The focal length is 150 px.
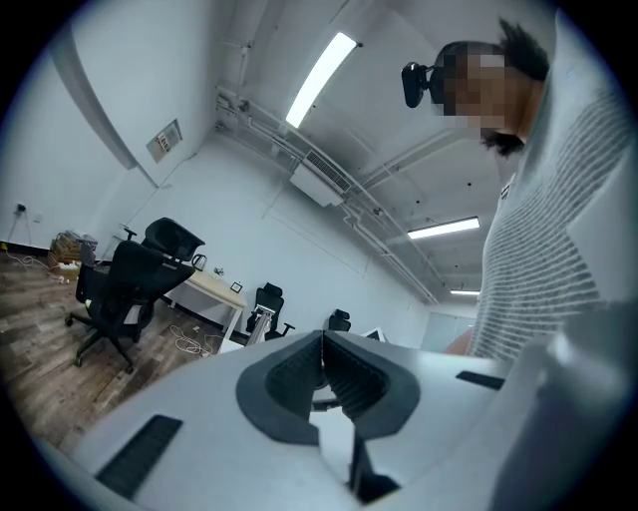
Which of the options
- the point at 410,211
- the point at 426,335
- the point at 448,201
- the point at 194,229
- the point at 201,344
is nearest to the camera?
the point at 201,344

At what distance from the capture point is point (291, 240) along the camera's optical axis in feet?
9.05

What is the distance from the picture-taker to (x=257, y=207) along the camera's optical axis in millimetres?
2498

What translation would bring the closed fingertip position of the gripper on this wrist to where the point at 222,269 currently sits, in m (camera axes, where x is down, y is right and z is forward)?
(0.163, -1.465, 1.925)

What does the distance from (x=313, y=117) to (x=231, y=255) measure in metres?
2.57

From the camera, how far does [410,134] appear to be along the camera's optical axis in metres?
1.53

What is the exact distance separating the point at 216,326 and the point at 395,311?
174.81 inches

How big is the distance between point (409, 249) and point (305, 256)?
3.06 metres

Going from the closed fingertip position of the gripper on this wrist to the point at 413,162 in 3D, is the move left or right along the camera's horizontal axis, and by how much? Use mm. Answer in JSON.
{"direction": "right", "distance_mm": 1412}

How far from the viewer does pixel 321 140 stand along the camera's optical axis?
223.5cm

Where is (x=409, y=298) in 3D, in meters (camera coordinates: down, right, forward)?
(1.444, 2.982, 4.490)

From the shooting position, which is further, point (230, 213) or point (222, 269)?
point (230, 213)

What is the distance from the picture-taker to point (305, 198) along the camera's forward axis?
9.745ft

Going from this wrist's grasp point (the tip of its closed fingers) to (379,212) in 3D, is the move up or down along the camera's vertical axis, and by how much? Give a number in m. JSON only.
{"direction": "up", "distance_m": 0.790}

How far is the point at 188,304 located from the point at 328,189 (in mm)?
2978

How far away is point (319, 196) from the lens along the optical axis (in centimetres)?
271.3

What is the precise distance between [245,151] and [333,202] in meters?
2.00

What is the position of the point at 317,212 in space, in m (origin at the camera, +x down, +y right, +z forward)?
(-0.913, -0.046, 3.078)

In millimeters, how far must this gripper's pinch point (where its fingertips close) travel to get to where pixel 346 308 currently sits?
3355

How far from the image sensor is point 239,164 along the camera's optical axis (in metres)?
2.35

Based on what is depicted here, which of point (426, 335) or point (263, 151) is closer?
point (263, 151)

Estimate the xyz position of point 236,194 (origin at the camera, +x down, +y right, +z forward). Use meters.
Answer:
(-1.074, -1.445, 2.327)

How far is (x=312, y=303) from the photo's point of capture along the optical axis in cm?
283.7

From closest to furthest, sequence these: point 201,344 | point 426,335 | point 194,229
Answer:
point 201,344 → point 194,229 → point 426,335

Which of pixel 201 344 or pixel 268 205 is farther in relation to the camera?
pixel 268 205

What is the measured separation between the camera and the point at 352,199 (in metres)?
2.87

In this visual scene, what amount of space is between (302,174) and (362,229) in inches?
59.97
